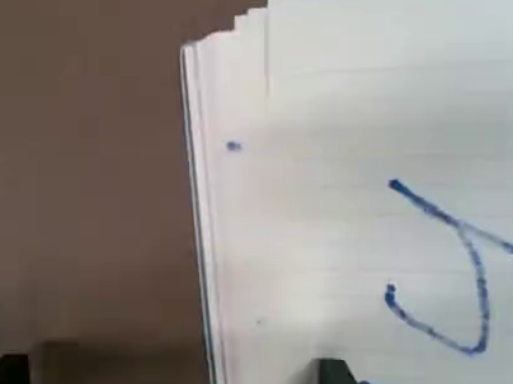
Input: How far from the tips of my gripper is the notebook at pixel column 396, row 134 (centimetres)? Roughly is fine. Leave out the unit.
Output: 10
